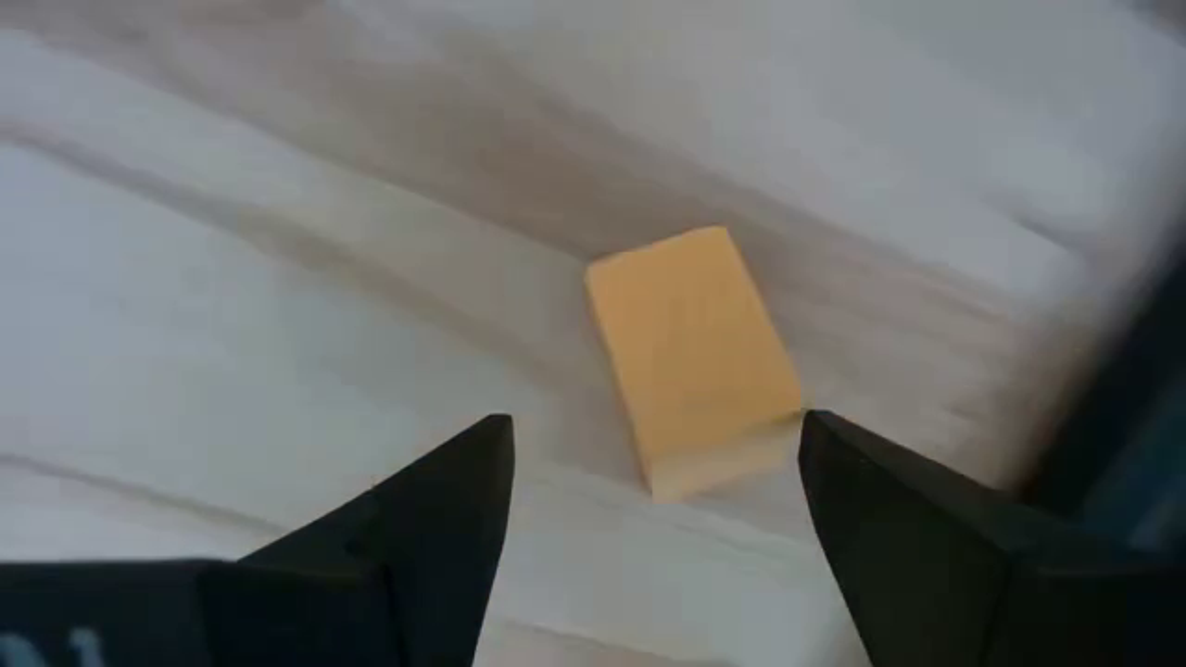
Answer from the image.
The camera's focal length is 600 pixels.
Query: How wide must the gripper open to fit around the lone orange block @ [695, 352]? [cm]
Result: 3.2 cm
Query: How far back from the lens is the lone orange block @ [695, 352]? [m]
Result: 0.114 m
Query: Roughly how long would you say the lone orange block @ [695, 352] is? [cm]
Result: 5.3 cm
